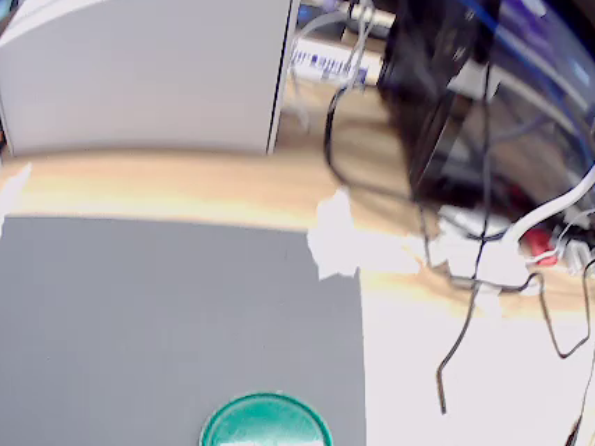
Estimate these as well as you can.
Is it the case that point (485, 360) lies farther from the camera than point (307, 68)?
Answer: no
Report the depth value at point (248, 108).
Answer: 34.7 cm
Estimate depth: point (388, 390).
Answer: 25.7 cm
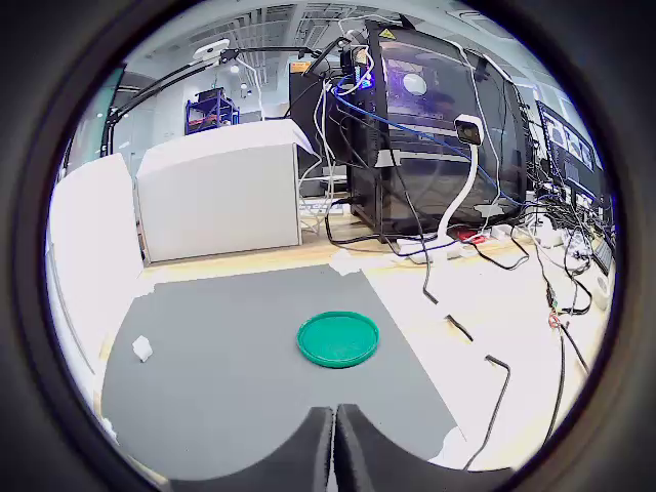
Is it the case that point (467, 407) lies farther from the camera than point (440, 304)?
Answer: no
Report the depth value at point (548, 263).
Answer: 40.2 cm
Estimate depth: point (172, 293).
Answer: 39.3 cm
